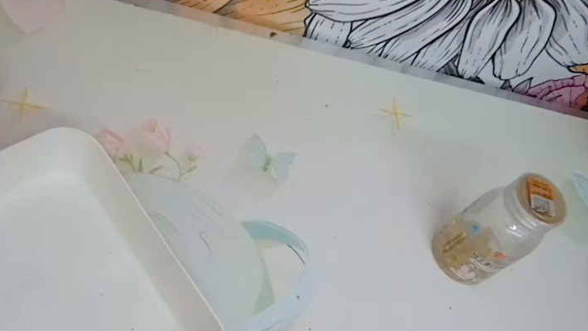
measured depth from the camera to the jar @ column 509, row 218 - 16 in
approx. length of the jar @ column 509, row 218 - 4 in
